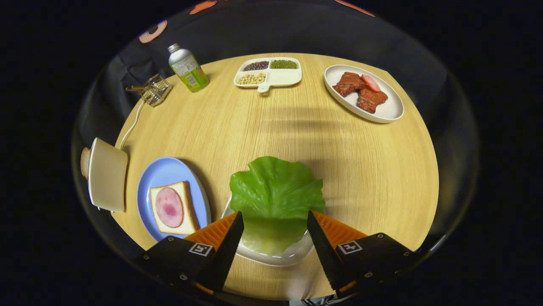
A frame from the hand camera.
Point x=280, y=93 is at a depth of 25.4 centimeters.
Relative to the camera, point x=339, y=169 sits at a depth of 19.2 centimeters.
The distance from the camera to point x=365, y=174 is 18.3 centimeters.
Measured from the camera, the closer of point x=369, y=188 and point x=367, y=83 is point x=369, y=188.
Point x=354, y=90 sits 23.0 centimeters from the camera.
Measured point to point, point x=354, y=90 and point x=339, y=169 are 20.5 centimeters apart.
